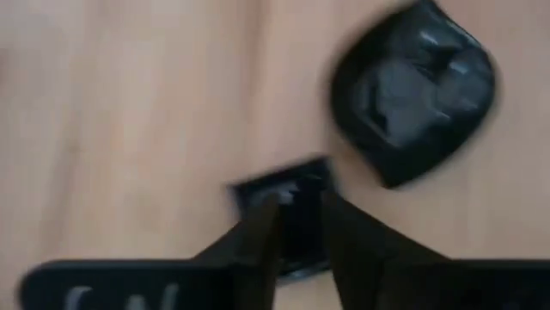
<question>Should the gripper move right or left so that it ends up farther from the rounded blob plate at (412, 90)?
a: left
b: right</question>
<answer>a</answer>
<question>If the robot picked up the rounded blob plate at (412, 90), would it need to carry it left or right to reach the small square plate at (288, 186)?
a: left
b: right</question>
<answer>a</answer>
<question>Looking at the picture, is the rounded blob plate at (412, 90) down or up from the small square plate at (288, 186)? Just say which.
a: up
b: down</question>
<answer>a</answer>
